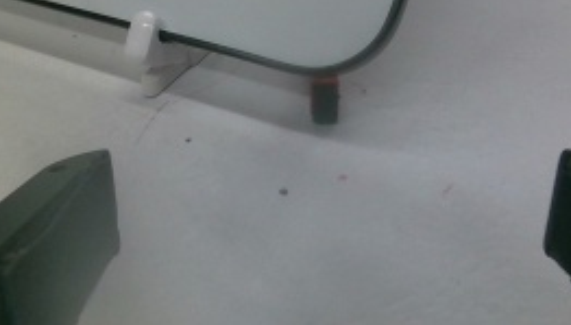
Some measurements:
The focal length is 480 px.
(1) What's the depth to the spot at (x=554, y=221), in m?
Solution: Around 0.090 m.
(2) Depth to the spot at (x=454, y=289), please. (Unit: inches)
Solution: Around 5.7 in.
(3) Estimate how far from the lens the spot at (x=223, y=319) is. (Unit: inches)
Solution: Around 5.6 in.
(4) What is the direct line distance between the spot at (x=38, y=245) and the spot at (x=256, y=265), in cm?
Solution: Around 9.2 cm.
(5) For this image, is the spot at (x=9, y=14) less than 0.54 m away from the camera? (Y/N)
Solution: Y.
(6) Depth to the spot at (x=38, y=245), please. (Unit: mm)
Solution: Around 67 mm.
